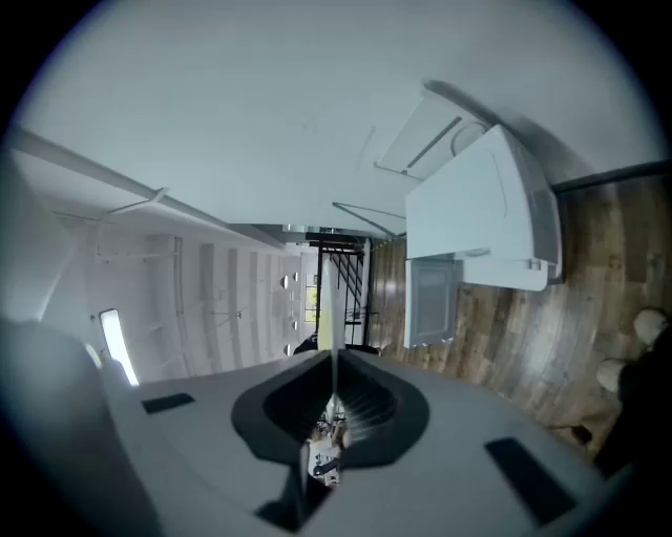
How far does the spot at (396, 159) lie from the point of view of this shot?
48.1 centimeters
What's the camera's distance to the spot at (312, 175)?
69.1 centimeters
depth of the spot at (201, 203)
98.2 centimeters
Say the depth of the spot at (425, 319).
57.3 centimeters
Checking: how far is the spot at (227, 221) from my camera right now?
158.8 centimeters
